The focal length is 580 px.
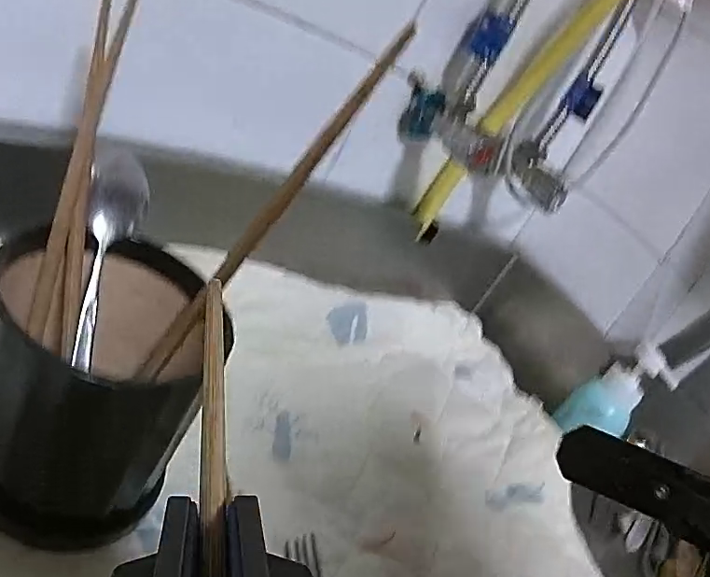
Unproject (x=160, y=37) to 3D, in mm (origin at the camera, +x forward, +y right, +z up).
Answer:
(301, -105, 150)

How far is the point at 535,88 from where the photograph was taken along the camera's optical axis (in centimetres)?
47.2

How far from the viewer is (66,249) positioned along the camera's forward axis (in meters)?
0.226

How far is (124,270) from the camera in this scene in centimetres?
25.0

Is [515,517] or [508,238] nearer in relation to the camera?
[515,517]

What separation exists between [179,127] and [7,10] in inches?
5.39

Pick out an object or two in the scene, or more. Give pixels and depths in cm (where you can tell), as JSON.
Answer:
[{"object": "metal spoon", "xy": [115, 218], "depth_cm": 24.5}, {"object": "fork", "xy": [304, 554]}, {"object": "black ribbed utensil holder", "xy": [77, 404], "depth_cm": 17.4}, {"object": "single wooden chopstick", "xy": [214, 387], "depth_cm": 14.8}]

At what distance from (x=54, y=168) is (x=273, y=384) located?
20.8 cm

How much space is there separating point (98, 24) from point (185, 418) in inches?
7.77

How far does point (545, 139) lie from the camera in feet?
1.712

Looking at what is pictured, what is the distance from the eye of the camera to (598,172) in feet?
1.978

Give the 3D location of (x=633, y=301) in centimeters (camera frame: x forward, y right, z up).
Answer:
(59.5, 31.6, -0.5)

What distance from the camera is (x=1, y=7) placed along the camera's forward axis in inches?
9.14

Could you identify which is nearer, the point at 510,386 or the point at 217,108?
the point at 217,108

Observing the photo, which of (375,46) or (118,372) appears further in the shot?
(375,46)

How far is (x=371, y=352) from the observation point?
0.496 m

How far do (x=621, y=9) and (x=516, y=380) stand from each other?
1.389 ft

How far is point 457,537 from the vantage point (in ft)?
1.241
